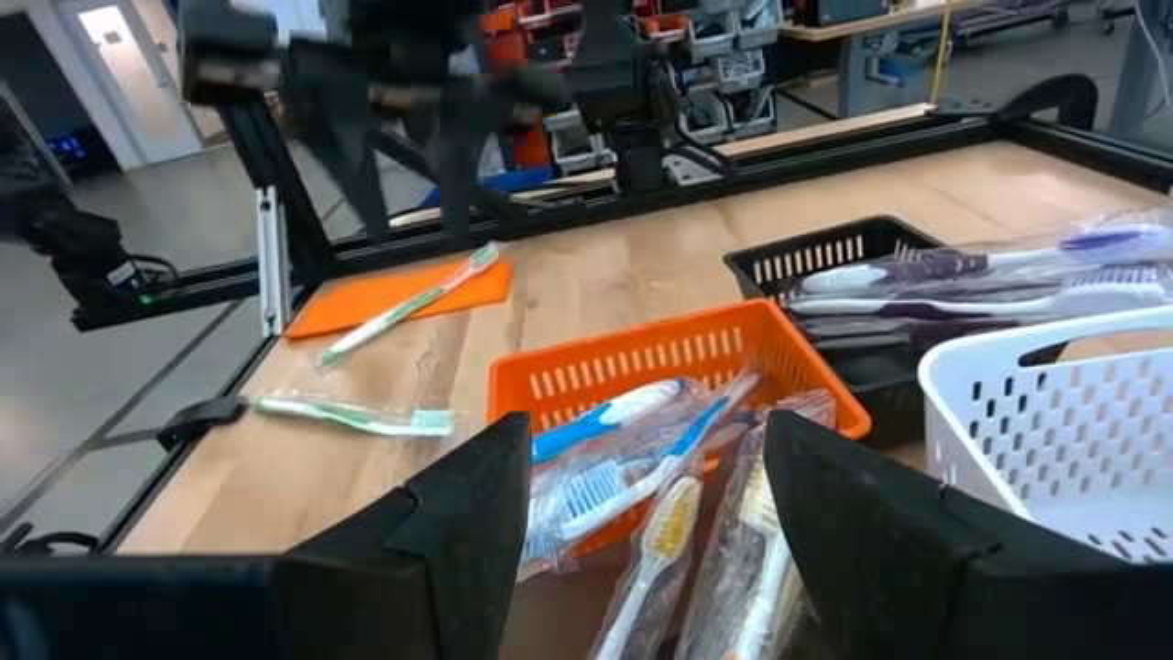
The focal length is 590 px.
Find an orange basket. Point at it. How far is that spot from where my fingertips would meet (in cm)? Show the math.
Where the fingertips would meet: at (646, 434), depth ≈ 10.9 cm
Orange basket: at (552, 382), depth ≈ 32.0 cm
Ahead = object depth - fingertip depth = 32.0 - 10.9 = 21.1 cm
Right of the fingertips ≈ -3.0 cm
Down from the fingertips ≈ 0.8 cm
Distance = sqrt(ahead^2 + right^2 + down^2) = sqrt(21.1^2 + (-3.0)^2 + 0.8^2) = 21.3 cm
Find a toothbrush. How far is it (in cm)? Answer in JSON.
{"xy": [486, 255], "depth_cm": 54.4}
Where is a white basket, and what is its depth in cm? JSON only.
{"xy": [1049, 437], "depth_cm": 22.3}
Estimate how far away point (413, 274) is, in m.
0.597
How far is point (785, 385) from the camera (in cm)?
29.1
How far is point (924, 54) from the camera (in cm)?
333.4
